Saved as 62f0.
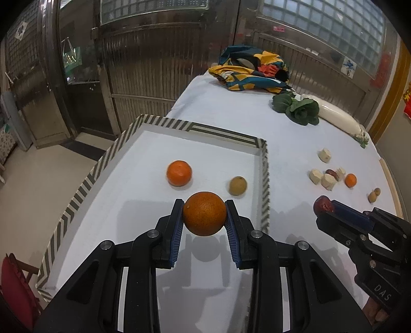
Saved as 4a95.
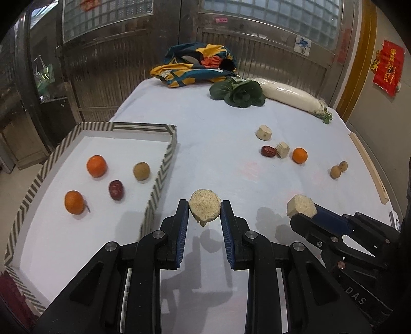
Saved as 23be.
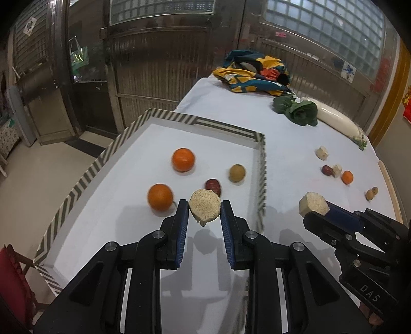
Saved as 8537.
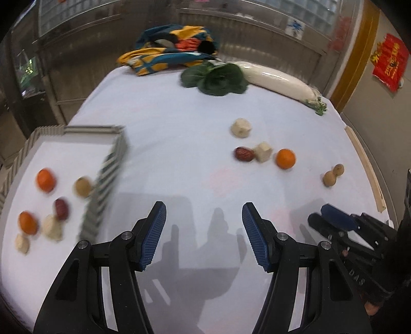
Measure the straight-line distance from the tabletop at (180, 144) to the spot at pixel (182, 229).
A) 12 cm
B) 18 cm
A
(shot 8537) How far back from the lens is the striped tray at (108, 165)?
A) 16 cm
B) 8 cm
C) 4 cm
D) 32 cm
A
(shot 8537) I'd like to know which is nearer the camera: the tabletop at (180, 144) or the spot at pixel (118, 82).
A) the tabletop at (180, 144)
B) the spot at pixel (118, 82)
A
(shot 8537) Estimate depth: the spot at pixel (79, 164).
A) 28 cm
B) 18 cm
B
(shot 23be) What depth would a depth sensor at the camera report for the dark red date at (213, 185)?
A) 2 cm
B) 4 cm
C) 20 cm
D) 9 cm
C
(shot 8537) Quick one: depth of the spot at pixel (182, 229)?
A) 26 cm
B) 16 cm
B
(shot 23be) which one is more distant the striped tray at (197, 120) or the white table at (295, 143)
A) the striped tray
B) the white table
B
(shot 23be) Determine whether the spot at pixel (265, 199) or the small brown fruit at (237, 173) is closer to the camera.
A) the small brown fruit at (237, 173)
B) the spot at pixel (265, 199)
B
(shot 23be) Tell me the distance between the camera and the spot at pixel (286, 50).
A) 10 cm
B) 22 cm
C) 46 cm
C
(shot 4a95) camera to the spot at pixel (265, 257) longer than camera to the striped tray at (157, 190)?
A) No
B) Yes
A
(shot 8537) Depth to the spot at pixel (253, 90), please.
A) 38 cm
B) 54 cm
A
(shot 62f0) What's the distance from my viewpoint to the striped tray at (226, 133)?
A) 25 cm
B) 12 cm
A
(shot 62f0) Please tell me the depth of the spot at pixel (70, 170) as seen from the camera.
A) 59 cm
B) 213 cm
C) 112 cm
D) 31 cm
C
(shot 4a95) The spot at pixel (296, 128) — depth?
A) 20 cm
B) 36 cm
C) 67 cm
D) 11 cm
B
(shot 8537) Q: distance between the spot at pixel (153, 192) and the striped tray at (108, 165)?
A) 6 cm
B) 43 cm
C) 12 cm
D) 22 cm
A
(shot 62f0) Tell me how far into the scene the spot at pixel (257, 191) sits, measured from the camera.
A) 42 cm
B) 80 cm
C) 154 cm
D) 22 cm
D
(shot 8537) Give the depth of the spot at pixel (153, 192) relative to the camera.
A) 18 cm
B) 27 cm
A
